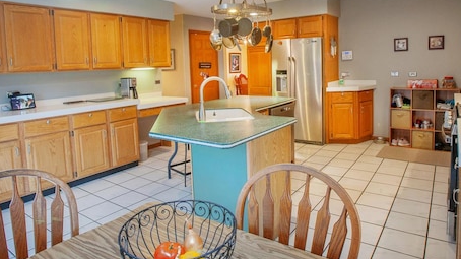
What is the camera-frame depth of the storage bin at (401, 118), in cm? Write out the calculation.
Opposite edges: (390, 118), (411, 118)
True span parallel to the image plane ≈ 31.6 cm
Span in pixels = 411 - 390 = 21 px
Focal length ≈ 320 px
Depth = focal length × true span / span in pixels = 320 × 31.6 / 21 = 481.5 cm
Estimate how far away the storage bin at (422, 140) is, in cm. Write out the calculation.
Opposite edges: (411, 139), (433, 139)
True span parallel to the image plane ≈ 31.8 cm
Span in pixels = 433 - 411 = 22 px
Depth = focal length × true span / span in pixels = 320 × 31.8 / 22 = 462.5 cm
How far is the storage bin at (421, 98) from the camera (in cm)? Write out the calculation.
Opposite edges: (411, 99), (433, 99)
True span parallel to the image plane ≈ 31.1 cm
Span in pixels = 433 - 411 = 22 px
Depth = focal length × true span / span in pixels = 320 × 31.1 / 22 = 452.4 cm
